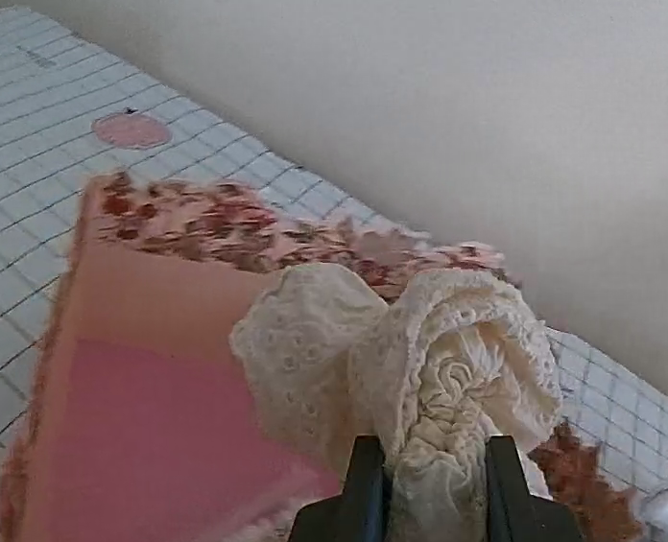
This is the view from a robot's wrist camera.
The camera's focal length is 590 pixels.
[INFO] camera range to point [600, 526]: 212 mm
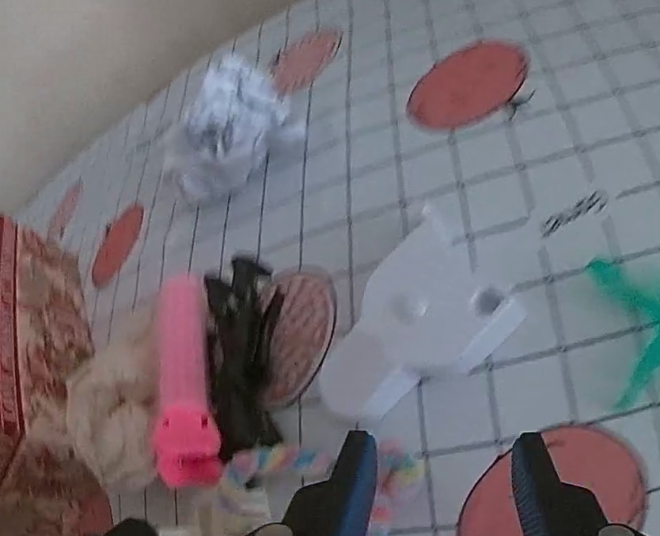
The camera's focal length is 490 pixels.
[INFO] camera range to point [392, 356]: 178 mm
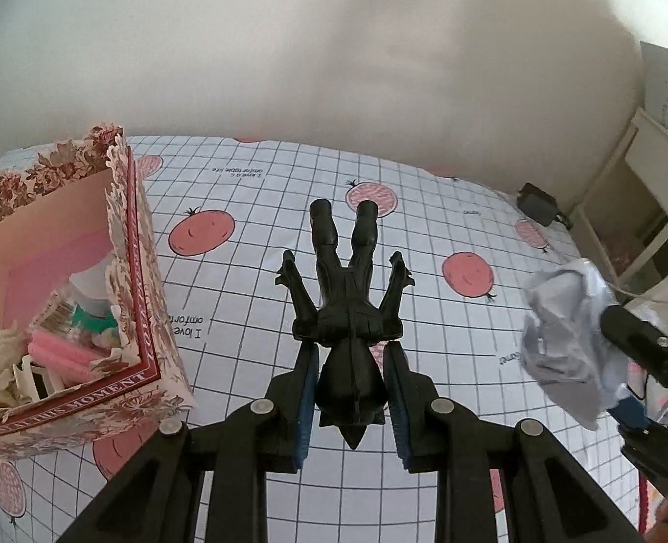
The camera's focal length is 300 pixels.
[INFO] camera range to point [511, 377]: 242 mm
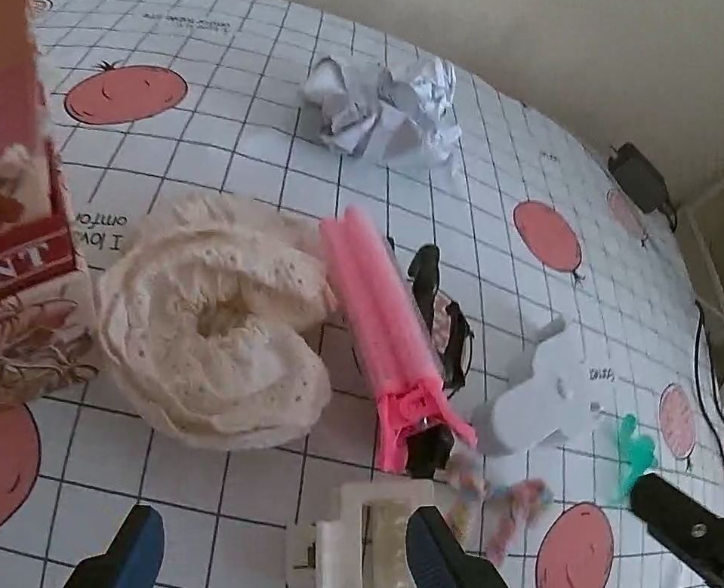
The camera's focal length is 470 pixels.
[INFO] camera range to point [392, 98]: 235 mm
